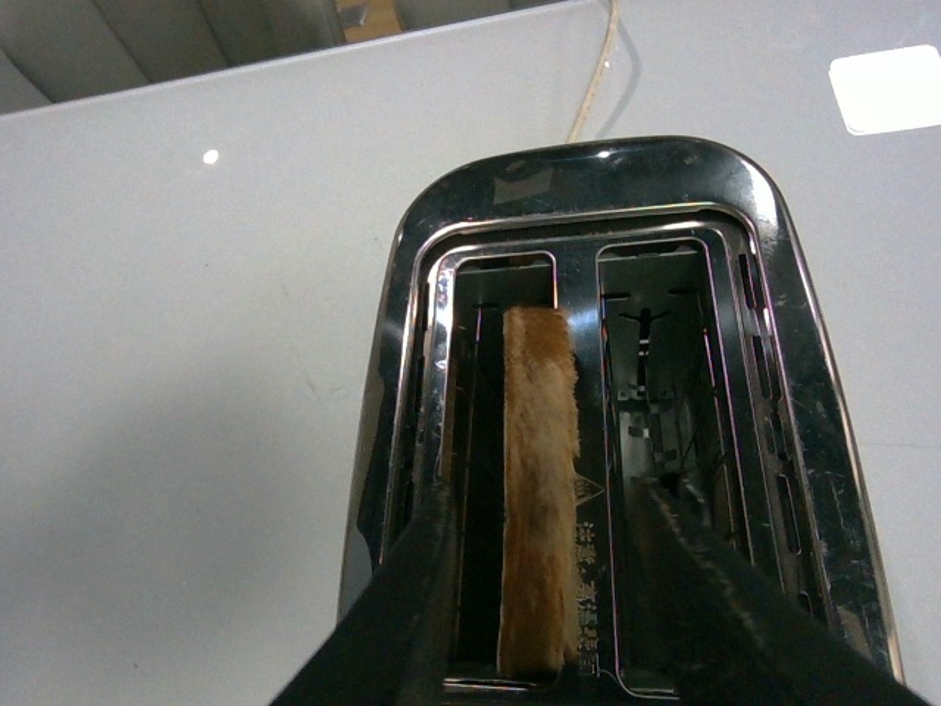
Question: How far do the fingertips need to slide left or right to match up with the bread at [535, 486], in cm? Roughly is fine.
Answer: Right by 1 cm.

Question: Camera distance of the bread at [535, 486], in cm? Roughly is fine.
Answer: Roughly 16 cm.

